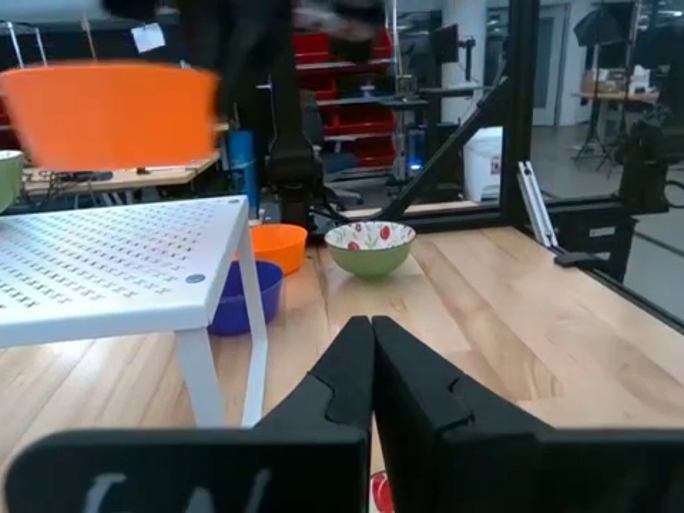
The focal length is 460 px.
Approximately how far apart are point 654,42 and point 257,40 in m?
4.630

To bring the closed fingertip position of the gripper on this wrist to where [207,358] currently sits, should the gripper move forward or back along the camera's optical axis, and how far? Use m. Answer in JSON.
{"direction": "forward", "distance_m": 0.118}

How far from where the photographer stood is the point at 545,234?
27.87 inches

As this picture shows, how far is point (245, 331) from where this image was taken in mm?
503

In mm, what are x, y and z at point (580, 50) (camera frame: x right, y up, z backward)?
(2126, 1836, -4147)

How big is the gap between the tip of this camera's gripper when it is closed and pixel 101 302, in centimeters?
17.2

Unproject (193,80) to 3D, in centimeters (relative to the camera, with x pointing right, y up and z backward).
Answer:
(-8.1, 9.6, -25.0)

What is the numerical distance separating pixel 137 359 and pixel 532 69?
26.82 inches

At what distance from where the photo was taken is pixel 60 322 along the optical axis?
213 mm

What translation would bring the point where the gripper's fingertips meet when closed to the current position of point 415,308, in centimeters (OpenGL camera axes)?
(7.6, -4.0, -42.4)

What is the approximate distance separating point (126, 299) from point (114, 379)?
0.251 m

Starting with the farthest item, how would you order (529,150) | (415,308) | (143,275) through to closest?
(529,150) > (415,308) > (143,275)

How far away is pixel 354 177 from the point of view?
4.689 meters

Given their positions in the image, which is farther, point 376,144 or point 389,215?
point 376,144

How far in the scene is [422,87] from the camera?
13.170ft

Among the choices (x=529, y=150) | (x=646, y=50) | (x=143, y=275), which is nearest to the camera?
(x=143, y=275)

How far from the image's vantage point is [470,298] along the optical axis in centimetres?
54.9

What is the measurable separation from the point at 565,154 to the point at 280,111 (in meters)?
4.579

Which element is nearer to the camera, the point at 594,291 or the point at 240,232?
the point at 240,232

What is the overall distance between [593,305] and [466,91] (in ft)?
11.453

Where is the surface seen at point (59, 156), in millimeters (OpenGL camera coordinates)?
(-150, 53, -240)

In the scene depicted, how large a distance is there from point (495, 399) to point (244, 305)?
1.448 ft

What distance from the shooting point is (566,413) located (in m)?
0.355

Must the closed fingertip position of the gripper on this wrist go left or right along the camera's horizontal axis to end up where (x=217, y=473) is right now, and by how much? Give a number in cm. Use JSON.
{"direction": "left", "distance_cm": 1.7}

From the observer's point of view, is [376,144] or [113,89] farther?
[376,144]

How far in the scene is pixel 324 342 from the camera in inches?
18.70

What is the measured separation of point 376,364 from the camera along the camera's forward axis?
0.085 meters
